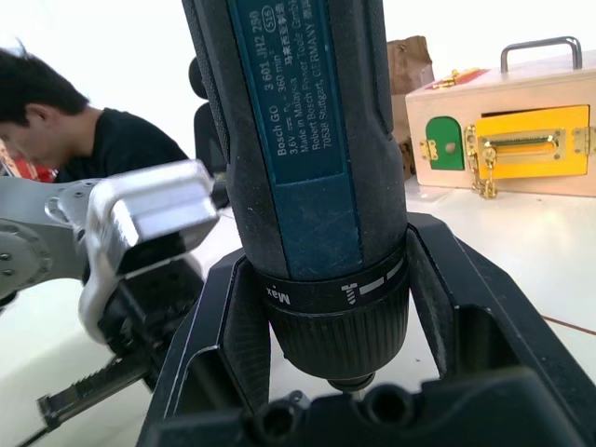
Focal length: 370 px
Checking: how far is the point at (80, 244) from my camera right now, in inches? ~6.8 in
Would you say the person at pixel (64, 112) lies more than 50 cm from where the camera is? yep
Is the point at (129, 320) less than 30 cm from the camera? yep
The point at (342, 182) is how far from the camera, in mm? ~65 mm
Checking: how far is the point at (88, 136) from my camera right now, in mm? ~921 mm
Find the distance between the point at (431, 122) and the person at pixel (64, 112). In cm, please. ~85.7 cm
